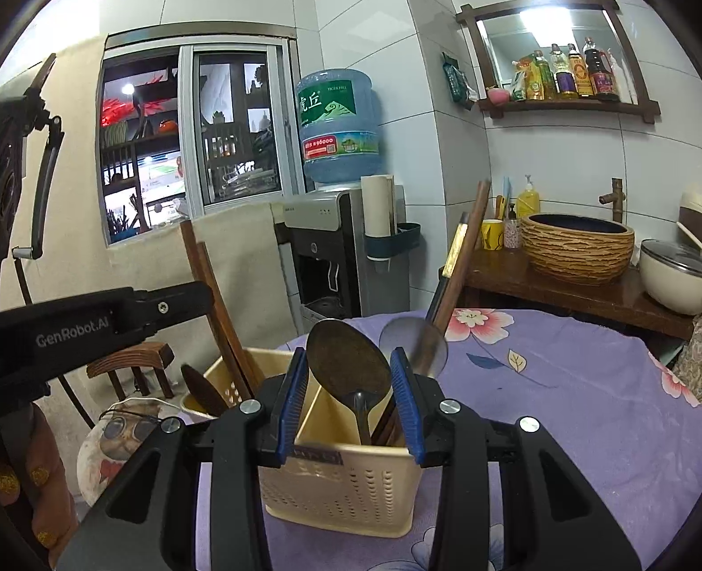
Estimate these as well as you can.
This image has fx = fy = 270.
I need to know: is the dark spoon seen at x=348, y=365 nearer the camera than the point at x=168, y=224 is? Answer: yes
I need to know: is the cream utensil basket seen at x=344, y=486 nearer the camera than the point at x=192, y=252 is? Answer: yes
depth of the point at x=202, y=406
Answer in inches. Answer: 5.5 in
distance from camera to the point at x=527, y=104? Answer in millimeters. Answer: 670 mm
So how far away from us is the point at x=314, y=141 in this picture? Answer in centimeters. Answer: 75.6 cm
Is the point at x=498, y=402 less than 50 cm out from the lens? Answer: yes
